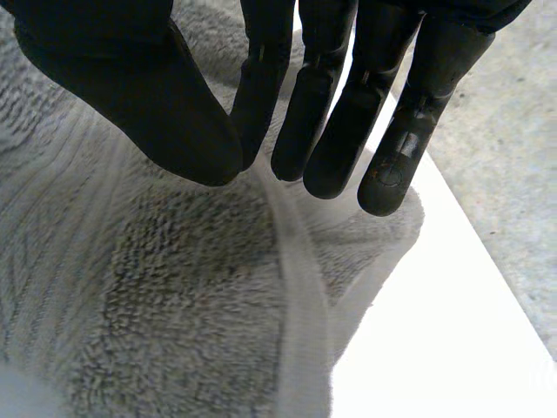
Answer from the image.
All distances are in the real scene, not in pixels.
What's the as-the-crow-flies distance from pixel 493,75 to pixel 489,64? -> About 1.5 cm.
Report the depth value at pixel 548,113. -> About 41.4 cm.
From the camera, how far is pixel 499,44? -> About 43.6 cm.
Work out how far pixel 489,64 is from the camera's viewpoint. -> About 44.5 cm.
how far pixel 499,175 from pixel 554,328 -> About 21.1 cm.
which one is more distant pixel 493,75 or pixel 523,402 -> Pixel 493,75.
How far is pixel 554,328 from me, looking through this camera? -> About 44.2 cm.
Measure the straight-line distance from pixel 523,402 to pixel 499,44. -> About 41.1 cm.
